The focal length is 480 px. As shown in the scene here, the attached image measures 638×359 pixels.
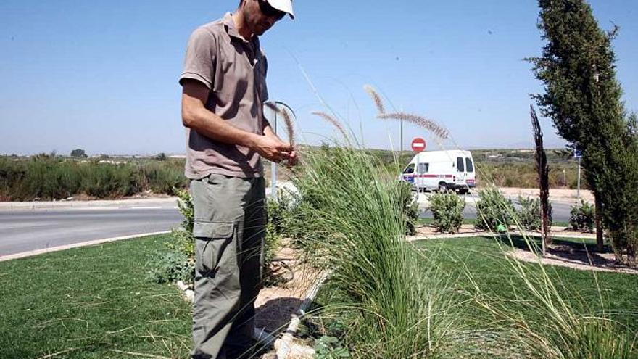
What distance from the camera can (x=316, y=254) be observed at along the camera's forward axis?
266 centimetres

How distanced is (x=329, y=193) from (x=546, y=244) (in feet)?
20.9

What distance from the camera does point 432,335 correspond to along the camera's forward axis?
6.70ft

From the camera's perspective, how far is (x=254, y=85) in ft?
8.54

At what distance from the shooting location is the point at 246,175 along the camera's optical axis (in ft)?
8.09

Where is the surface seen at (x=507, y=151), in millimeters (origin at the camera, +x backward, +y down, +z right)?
(-5016, -287, 1969)

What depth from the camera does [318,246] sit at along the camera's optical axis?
2.68 meters

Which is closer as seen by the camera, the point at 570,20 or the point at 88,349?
the point at 88,349

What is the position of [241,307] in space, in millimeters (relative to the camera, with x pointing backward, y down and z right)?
(-2604, 694, -418)

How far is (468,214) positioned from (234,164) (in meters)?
15.0

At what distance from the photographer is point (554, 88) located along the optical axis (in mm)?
7020

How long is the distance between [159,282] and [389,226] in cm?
364

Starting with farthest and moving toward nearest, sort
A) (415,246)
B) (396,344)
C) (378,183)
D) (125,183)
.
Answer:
(125,183), (415,246), (378,183), (396,344)

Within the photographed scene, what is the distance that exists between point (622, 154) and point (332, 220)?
210 inches

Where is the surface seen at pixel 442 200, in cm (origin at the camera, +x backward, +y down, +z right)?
(-1076, 47, 276)

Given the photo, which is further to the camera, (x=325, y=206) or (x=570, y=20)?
(x=570, y=20)

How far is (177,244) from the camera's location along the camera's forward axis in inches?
221

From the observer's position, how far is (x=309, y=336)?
294 centimetres

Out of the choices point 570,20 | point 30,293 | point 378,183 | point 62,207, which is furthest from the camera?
point 62,207

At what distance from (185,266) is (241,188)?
9.84ft

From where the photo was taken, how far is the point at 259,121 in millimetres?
2691

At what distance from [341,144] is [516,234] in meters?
8.40

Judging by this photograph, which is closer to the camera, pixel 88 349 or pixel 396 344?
pixel 396 344
